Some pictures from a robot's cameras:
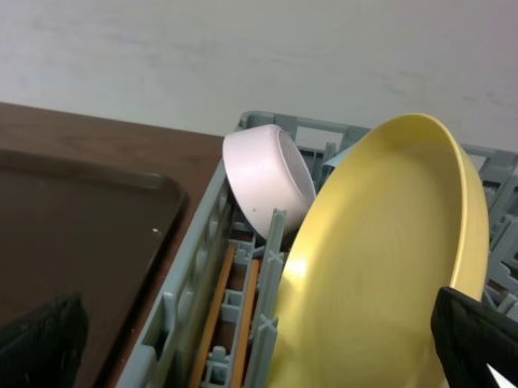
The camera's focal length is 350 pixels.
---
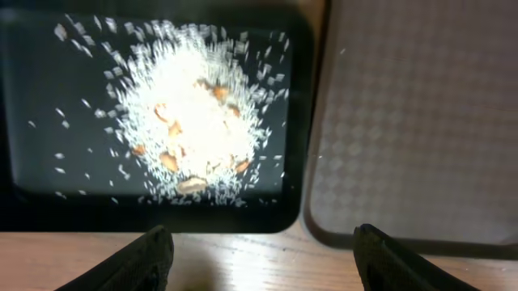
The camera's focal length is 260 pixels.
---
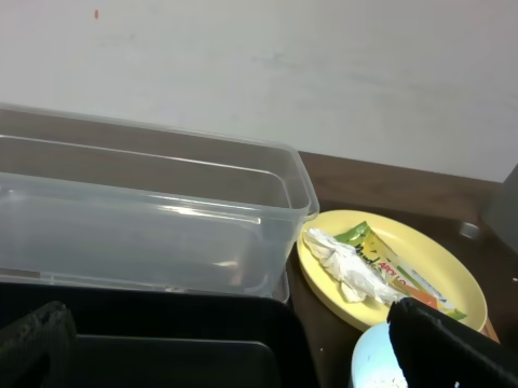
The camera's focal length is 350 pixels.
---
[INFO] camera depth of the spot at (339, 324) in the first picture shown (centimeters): 21
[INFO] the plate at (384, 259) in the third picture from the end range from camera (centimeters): 20
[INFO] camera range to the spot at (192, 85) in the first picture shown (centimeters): 57
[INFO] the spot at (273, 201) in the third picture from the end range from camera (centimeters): 30
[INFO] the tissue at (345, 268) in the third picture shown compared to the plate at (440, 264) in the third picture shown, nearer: tissue
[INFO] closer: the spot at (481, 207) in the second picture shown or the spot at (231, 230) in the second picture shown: spot at (231, 230) in the second picture shown
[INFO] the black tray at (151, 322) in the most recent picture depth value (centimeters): 25
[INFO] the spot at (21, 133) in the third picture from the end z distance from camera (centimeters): 53
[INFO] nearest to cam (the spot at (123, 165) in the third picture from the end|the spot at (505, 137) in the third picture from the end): spot at (123, 165) in the third picture from the end
